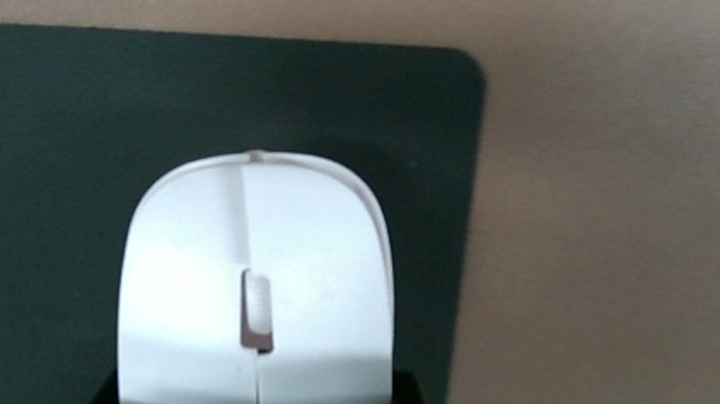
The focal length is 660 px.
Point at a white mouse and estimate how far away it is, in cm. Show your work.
Position in the image: (255, 321)
Edge pixels: (118, 364), (391, 364)
Size in pixels = 391 − 118 = 273 px
Actual size ≈ 5.8 cm
Distance = focal length × actual size / size in pixels = 660 × 5.8 / 273 = 14.0 cm
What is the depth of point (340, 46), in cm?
17.6
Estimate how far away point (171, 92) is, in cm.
18.0
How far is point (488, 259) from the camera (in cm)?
19.1
